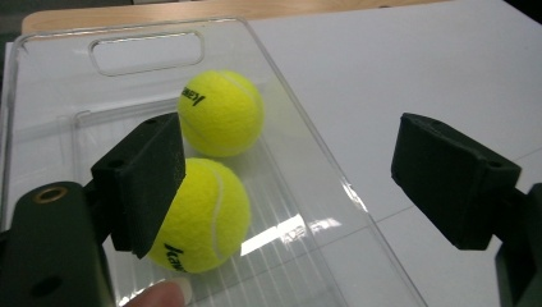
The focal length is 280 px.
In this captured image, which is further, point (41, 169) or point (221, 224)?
point (41, 169)

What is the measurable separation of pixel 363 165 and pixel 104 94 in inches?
9.91

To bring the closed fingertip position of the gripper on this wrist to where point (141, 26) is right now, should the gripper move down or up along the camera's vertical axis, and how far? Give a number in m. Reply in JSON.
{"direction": "up", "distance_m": 0.091}

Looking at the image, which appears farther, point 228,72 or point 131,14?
point 131,14

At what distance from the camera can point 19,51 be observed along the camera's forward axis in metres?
0.181

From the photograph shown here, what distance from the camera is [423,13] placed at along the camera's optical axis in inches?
18.43

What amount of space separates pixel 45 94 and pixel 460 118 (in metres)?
0.428

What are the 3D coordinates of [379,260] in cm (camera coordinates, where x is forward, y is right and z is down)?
(20.5, 8.0, 7.9)

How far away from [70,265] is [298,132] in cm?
23.0

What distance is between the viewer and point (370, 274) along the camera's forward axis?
0.650 ft

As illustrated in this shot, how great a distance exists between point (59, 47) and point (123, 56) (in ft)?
0.313

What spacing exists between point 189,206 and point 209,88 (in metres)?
0.085

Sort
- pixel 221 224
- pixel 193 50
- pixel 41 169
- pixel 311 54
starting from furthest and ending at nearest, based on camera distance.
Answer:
pixel 311 54, pixel 193 50, pixel 41 169, pixel 221 224

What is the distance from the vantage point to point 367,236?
215mm

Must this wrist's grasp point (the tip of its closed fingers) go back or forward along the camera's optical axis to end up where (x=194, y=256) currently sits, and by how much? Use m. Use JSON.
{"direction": "forward", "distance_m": 0.036}

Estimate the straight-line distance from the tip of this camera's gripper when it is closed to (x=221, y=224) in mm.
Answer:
64

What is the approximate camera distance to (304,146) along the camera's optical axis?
258mm

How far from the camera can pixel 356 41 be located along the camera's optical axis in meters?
0.381

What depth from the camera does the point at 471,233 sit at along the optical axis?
0.075 metres

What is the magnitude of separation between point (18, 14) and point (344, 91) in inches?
69.25

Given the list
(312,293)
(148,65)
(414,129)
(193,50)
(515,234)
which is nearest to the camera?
(515,234)

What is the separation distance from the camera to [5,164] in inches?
5.07

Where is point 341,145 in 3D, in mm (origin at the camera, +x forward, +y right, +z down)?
(266, 68, -8)

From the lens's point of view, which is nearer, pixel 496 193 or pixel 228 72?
pixel 496 193

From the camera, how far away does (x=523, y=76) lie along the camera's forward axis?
397mm

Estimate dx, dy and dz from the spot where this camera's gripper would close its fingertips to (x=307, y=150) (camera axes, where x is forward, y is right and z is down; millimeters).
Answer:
(148, 29, 2)

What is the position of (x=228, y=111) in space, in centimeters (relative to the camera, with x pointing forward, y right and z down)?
(18.7, -2.9, -2.8)
